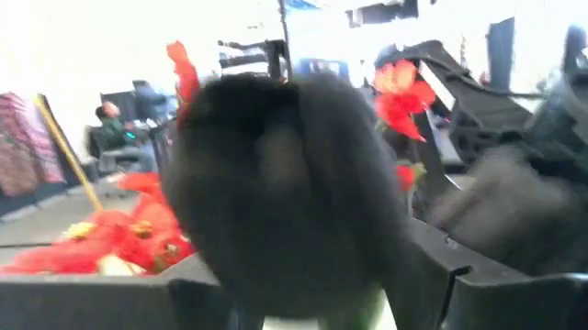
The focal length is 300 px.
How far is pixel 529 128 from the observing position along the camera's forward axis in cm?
26.8

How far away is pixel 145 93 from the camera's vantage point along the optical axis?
142.59 inches

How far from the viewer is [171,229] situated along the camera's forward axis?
161 mm

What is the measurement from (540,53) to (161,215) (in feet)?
13.910

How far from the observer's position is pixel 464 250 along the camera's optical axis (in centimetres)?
6.8

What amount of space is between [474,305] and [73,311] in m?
0.061

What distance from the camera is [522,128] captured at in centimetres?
29.3

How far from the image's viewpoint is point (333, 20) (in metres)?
1.278

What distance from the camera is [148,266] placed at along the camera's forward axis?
0.167m

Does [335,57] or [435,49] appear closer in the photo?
[435,49]

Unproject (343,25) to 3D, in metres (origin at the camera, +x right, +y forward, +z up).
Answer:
(0.219, 1.392, 0.673)

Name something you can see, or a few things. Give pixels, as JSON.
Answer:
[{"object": "dark bud", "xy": [285, 193]}]

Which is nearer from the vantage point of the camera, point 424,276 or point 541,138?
point 424,276

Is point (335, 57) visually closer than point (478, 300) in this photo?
No

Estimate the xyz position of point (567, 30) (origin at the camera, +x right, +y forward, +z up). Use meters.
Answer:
(2.676, 2.917, 1.361)

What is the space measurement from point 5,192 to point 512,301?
17.508 feet

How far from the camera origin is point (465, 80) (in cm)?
37.5

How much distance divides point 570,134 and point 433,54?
24.4 centimetres
